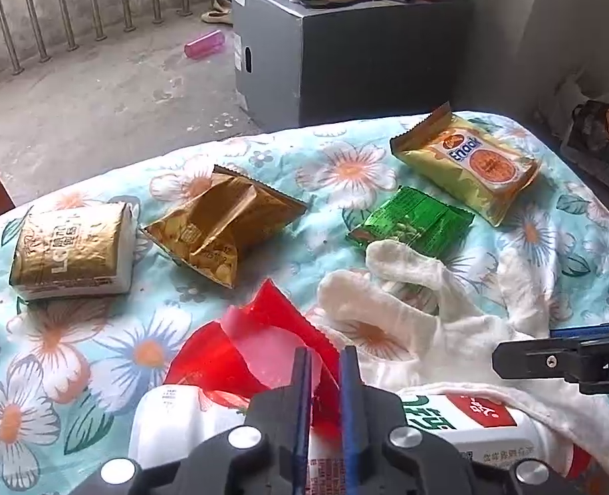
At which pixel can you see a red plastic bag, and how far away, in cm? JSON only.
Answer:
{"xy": [252, 342], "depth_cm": 14.0}

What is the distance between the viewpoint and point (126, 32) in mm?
1661

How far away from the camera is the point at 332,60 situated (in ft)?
2.744

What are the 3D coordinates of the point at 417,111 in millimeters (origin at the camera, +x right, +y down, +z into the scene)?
(337, -412, 1150)

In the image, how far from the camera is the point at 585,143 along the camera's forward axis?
0.993 metres

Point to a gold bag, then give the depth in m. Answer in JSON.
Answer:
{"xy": [219, 226], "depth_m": 0.222}

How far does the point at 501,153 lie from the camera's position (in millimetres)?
292

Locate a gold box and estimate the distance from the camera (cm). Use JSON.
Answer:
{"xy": [76, 253], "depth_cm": 20.4}

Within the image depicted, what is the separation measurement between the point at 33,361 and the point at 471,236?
0.902ft

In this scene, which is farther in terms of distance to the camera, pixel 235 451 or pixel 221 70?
pixel 221 70

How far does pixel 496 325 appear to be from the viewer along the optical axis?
0.670ft

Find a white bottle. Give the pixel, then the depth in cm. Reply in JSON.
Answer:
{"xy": [458, 422], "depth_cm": 13.2}

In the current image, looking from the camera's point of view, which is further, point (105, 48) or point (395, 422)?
point (105, 48)

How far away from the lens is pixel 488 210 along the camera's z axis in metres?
0.257

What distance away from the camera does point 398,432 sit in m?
0.079

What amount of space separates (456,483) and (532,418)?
0.354 feet

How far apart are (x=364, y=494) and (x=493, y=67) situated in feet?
4.331

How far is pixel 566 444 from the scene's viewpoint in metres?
0.137

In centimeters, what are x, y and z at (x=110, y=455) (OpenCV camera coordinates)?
(-9.0, 9.3, 15.3)

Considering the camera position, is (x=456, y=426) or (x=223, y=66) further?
(x=223, y=66)

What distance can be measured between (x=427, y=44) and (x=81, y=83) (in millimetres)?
1279
